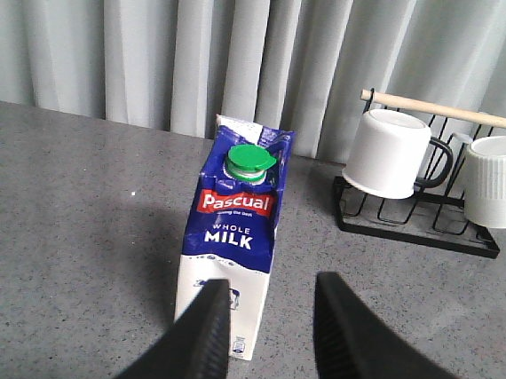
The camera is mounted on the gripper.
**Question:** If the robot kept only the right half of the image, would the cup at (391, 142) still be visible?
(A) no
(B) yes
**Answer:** B

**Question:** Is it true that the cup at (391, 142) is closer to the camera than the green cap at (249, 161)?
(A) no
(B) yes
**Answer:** A

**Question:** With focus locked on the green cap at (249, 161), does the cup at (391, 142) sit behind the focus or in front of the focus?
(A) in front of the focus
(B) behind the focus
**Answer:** B

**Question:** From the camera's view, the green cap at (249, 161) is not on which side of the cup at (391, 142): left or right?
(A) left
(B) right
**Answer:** B

